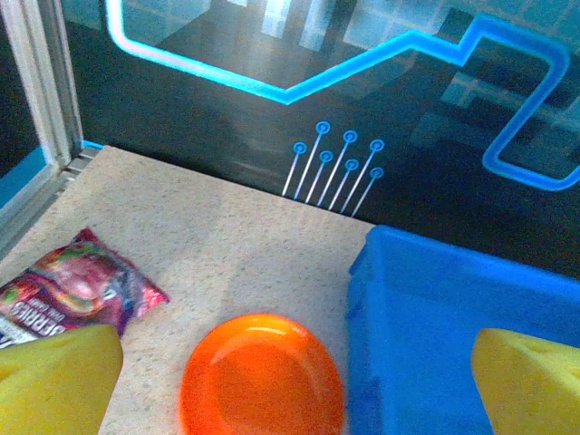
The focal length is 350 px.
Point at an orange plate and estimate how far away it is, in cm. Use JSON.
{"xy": [261, 376], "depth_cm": 33.9}
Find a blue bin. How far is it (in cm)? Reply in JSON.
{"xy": [453, 307], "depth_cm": 45.8}
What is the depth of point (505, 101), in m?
0.392
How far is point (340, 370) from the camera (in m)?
0.368
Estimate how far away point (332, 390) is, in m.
0.339
